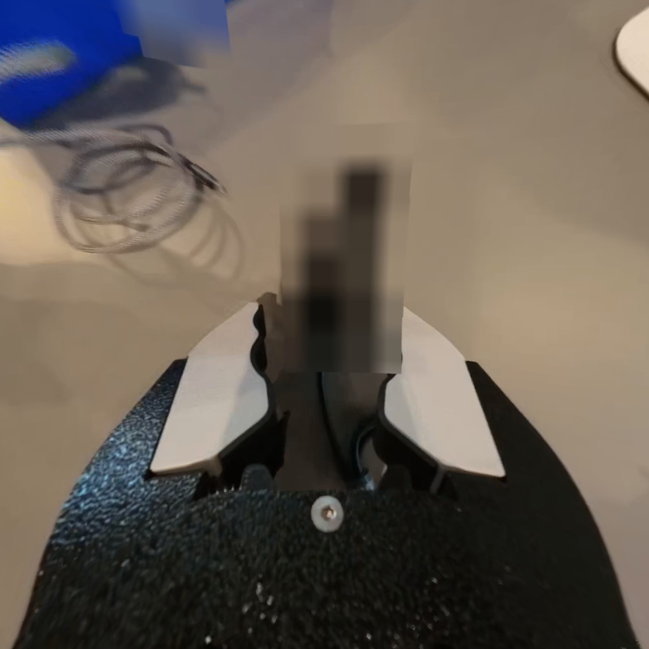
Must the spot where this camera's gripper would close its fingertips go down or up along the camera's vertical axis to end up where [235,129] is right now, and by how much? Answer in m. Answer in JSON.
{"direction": "up", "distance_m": 0.117}

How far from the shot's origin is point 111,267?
0.16 metres

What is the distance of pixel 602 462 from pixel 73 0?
1.251ft

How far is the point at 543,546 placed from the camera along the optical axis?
0.161ft

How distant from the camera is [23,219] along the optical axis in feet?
0.54

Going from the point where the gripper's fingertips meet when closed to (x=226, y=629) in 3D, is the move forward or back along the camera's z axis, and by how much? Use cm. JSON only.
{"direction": "back", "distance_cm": 10.6}

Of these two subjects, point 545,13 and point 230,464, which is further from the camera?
point 545,13

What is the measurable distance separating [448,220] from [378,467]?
15.3 centimetres

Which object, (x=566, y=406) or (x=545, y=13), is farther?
(x=545, y=13)

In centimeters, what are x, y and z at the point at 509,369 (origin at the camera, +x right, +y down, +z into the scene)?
(10.7, 2.6, 15.8)

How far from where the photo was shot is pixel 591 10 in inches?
7.61

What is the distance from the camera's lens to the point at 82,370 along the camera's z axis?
0.15m

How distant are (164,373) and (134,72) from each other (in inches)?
8.66

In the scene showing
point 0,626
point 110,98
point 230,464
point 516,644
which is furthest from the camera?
point 110,98

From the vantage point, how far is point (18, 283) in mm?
159

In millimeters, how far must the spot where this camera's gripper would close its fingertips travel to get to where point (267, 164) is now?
104

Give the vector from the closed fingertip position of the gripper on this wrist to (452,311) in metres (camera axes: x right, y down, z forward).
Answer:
(0.076, 0.002, 0.018)

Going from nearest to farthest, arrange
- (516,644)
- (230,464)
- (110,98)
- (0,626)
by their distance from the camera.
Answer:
(516,644)
(230,464)
(0,626)
(110,98)

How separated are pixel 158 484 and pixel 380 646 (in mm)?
48

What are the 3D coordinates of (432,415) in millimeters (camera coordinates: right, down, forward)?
(29, 24, 73)

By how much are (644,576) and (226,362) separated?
24.1 cm

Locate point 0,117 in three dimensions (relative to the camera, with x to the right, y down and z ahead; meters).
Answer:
(-0.196, -0.125, 0.165)

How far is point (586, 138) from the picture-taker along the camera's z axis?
0.588 ft

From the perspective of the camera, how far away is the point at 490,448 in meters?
0.07

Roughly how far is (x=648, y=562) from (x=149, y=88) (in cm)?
40.5

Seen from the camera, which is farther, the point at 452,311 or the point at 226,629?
the point at 452,311

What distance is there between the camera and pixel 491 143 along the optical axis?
0.584ft
